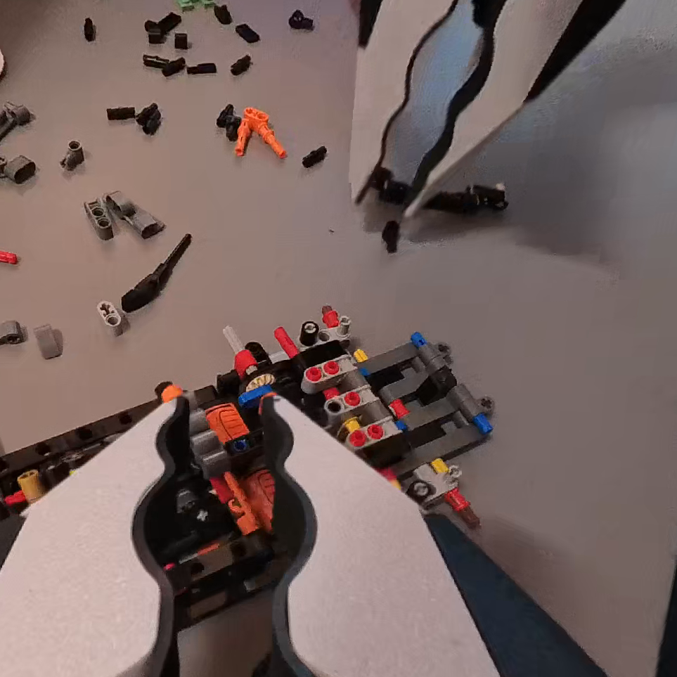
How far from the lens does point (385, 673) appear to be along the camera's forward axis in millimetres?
64

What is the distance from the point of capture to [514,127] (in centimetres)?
41.8

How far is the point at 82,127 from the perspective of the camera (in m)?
0.34

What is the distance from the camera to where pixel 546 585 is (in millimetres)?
230

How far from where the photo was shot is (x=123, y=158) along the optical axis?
327mm

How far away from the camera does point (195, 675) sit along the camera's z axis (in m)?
0.17

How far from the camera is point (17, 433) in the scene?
212 millimetres

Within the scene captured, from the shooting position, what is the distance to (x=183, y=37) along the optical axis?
39.4cm
